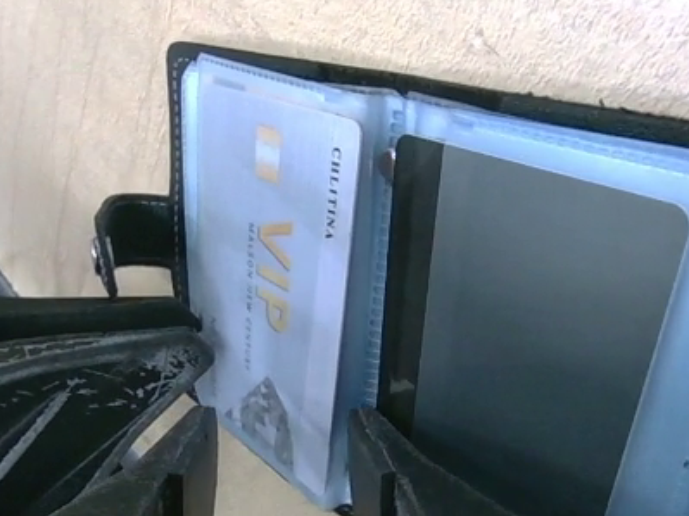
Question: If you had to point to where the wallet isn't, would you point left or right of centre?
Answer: left

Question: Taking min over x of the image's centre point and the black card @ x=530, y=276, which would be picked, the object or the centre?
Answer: the centre

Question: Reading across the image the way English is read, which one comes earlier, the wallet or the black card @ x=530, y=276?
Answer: the black card

